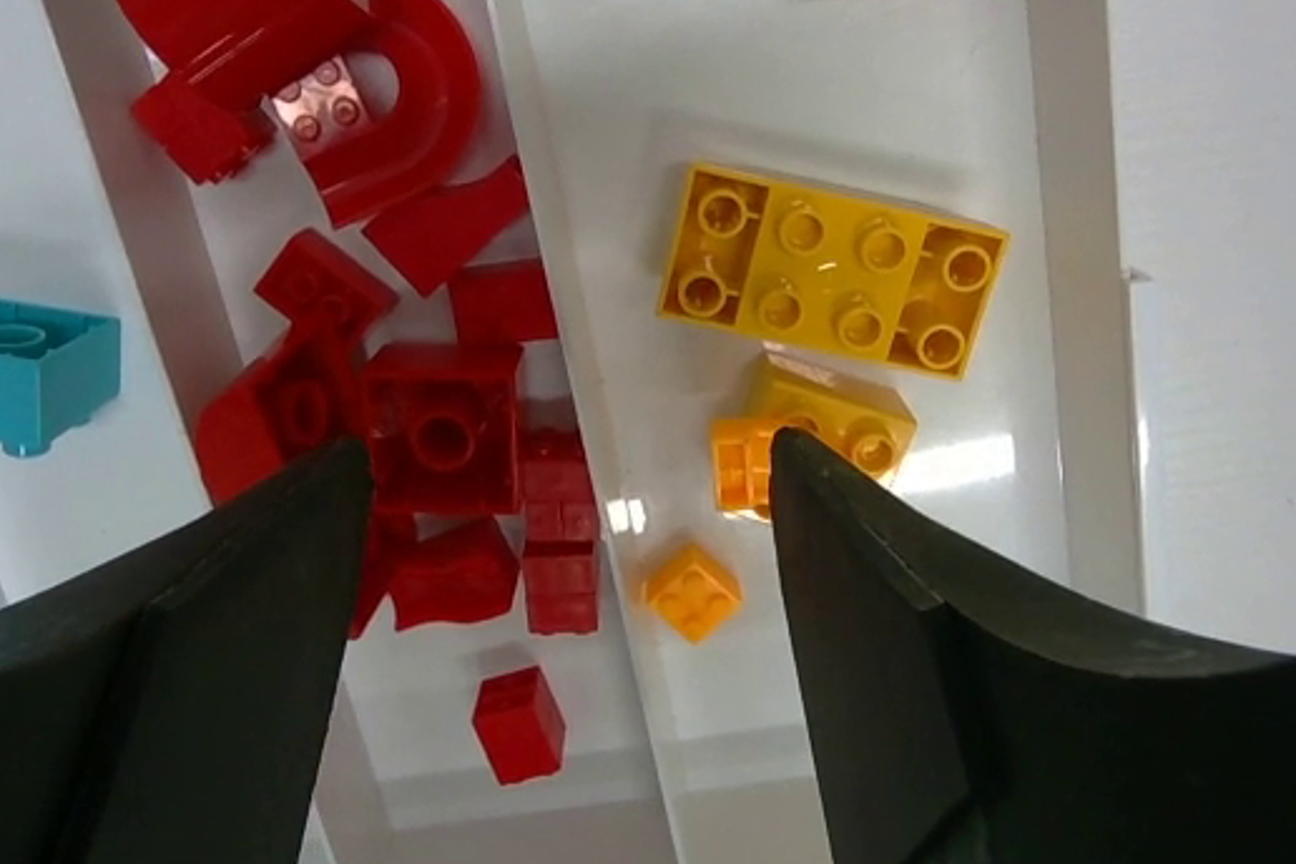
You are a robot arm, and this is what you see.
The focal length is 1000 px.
Edge to edge, how wide is the tiny red lego @ <516, 719>?
(a) 4 centimeters
(b) 2 centimeters
(c) 7 centimeters
(d) 1 centimeter
Answer: b
From the camera, how far is the tiny red lego @ <516, 719>?
(a) 23 centimeters
(b) 47 centimeters
Answer: a
From this photo, how wide is the small orange lego @ <694, 594>? A rough figure will do.
Answer: 2 centimeters
Can you tell how far the small orange lego @ <694, 594> is from the camera?
(a) 7 centimeters
(b) 4 centimeters
(c) 23 centimeters
(d) 12 centimeters
Answer: c
